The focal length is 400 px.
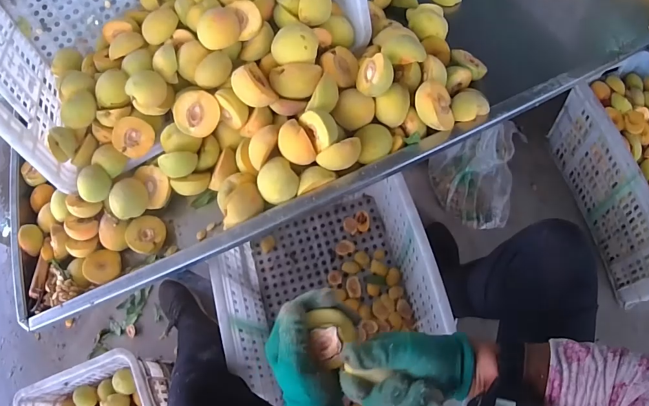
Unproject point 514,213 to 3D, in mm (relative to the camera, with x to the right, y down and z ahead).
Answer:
(481, 23, 918)

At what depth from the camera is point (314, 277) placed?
0.88 m

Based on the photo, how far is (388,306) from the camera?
82.4 cm

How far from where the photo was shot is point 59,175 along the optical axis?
480 mm

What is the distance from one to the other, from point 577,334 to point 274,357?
0.37 m

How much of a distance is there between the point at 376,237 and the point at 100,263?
60.4 cm

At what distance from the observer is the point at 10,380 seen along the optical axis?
33.40 inches

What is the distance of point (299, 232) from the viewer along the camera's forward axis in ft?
3.06

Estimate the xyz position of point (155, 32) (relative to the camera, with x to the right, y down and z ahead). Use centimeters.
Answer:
(-24.4, -26.0, 52.0)

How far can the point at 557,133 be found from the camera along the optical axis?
2.947 ft

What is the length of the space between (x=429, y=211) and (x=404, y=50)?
19.30 inches

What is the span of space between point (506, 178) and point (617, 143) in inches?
11.84

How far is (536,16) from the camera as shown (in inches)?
39.26

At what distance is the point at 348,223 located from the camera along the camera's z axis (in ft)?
3.04

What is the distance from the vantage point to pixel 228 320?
622mm

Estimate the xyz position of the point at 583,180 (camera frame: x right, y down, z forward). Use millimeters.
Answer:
(661, -59, 846)
